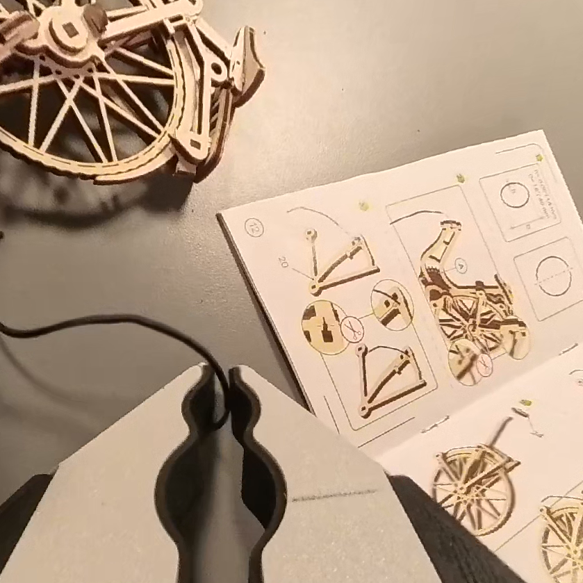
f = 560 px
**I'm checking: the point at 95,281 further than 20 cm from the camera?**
No.

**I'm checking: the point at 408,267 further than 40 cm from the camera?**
No.

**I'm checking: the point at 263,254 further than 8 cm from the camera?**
Yes.

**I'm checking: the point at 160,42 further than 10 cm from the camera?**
Yes.

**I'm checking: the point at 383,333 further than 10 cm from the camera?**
Yes.

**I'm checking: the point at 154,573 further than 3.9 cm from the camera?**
Yes.

